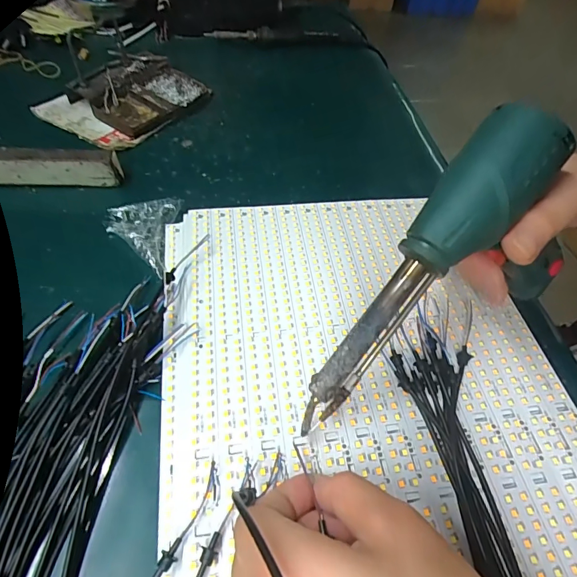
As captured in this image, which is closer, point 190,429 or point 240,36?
point 190,429

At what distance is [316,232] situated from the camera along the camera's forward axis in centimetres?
31.9

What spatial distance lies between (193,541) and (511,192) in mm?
224

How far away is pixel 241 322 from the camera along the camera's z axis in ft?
0.868

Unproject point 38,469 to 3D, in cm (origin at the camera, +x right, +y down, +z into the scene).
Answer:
(-13.5, 9.8, 21.2)

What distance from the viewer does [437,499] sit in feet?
0.675

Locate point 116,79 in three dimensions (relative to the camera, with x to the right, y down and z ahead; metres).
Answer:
(-0.182, -0.222, 0.416)

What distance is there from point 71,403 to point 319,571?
17.4cm

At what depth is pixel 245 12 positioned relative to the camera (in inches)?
20.28

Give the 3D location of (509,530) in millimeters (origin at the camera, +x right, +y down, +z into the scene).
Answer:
(112, 123, 199)

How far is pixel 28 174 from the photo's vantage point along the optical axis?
13.13 inches

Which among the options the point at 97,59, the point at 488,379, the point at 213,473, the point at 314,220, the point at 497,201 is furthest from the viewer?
the point at 97,59

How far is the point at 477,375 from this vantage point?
0.250 m

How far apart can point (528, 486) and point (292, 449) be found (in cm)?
12.9

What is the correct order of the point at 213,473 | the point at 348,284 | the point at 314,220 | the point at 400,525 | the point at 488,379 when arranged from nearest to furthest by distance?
the point at 400,525 < the point at 213,473 < the point at 488,379 < the point at 348,284 < the point at 314,220

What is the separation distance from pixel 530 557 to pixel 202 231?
0.286m

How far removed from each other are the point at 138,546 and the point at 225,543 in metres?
0.046

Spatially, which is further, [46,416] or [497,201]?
[46,416]

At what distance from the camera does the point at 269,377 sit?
242mm

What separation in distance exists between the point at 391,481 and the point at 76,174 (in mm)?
339

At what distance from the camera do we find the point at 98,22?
1.708 feet

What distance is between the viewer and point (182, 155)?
0.389m

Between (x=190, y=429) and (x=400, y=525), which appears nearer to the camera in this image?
(x=400, y=525)
